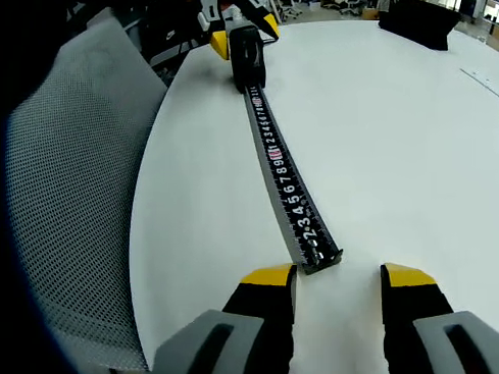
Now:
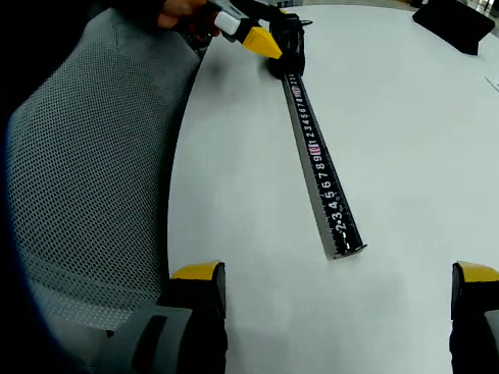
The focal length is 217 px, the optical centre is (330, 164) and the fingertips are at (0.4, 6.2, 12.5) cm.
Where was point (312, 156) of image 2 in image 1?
[272, 161]
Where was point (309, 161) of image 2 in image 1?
[269, 166]
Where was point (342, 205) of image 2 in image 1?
[309, 209]
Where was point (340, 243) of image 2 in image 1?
[311, 253]
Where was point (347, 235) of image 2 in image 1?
[318, 243]
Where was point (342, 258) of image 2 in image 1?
[318, 271]
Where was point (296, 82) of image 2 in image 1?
[257, 93]
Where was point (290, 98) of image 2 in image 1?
[250, 108]
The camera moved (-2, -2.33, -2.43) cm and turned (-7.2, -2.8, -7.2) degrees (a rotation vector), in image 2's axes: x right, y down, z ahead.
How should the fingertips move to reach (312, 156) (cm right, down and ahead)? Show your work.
Same point in image 1: (272, 161)
Lens distortion: small
Corrected for the turn = (272, 161) rotated by (7.2, 2.8, 7.2) degrees = (285, 127)
Shift in y = 127 - 156 = -29 px
Pixels from centre = 127 - 164 = -37 px
Depth = (focal length * move down - pixels from centre * move ahead) / shift = (217 * (-2.33) - (-37) * (-2.43)) / (-29) = (-505.61 - 89.91) / (-29) = -595.52 / (-29) = 20.5 cm
Right of the camera = (x - centre x) * depth / focal length = (312 - 330) * 20.5 / 217 = -1.7 cm
Down from the camera = (y - centre y) * depth / focal length = (156 - 164) * 20.5 / 217 = -0.8 cm
From the fingertips = (right, down, depth) - fingertips = (-1.7, -0.8, 20.5) - (0.4, 6.2, 12.5) = (-2.1, -7.0, 8.0) cm
If I closed now, would that point be between the fingertips? no
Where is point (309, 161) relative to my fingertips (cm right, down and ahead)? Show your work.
Same point in image 1: (269, 166)
Lens distortion: small
Corrected for the turn = (269, 166) rotated by (7.2, 2.8, 7.2) degrees = (282, 132)
Shift in y = 132 - 161 = -29 px
Pixels from centre = 132 - 164 = -32 px
Depth = (focal length * move down - pixels from centre * move ahead) / shift = (217 * (-2.33) - (-32) * (-2.43)) / (-29) = (-505.61 - 77.76) / (-29) = -583.37 / (-29) = 20.1 cm
Right of the camera = (x - centre x) * depth / focal length = (309 - 330) * 20.1 / 217 = -1.9 cm
Down from the camera = (y - centre y) * depth / focal length = (161 - 164) * 20.1 / 217 = -0.3 cm
From the fingertips = (right, down, depth) - fingertips = (-1.9, -0.3, 20.1) - (0.4, 6.2, 12.5) = (-2.3, -6.5, 7.6) cm
If I closed now, would that point be between the fingertips? no
